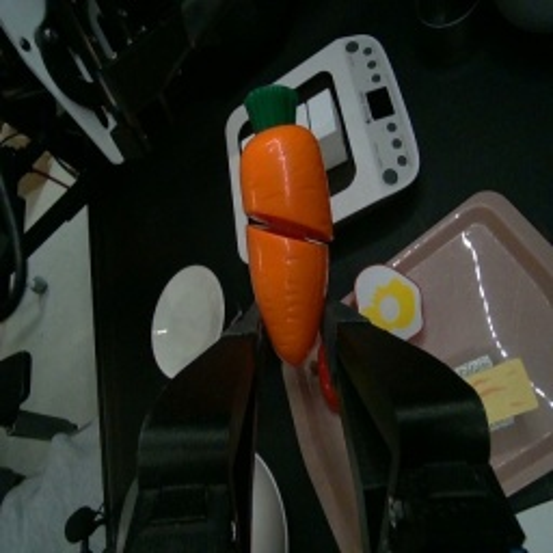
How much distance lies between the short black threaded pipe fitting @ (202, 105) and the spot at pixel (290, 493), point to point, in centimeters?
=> No short black threaded pipe fitting in view
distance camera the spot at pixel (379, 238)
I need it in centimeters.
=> 30.7 centimetres
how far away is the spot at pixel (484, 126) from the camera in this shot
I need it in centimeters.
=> 29.2 centimetres
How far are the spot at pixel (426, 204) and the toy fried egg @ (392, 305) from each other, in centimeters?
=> 8.4 centimetres
